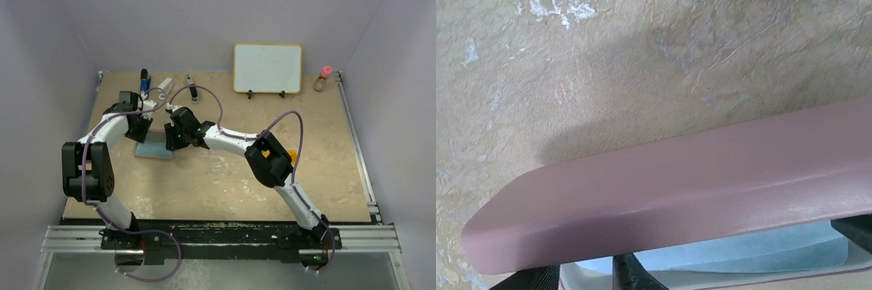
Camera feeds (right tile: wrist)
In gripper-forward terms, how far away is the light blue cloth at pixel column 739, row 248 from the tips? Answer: 1.8 cm
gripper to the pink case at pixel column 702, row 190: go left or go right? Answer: right
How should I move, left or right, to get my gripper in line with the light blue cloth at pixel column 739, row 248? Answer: right
